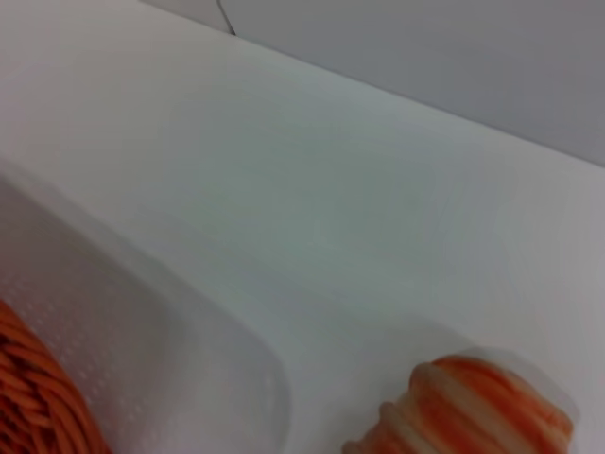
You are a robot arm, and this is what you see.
### Say whether point (483, 92) is located less than 300 mm from the camera that shot this. Answer yes or no.
yes

### Report the depth difference of point (63, 112) with respect to point (139, 251).
around 48 mm

### What is the true 3D distance from point (55, 191) to point (86, 229)?
around 32 mm

### Less than 120 mm from the camera: is that where point (55, 191) is? Answer yes or no.
no

### How far into the scene is point (86, 229), counting from the camera?
around 287 mm

### Is the camera more than 200 mm away from point (145, 49)? Answer yes or no.
yes

### How far into the scene is point (280, 81), counting from the camera?
around 297 mm

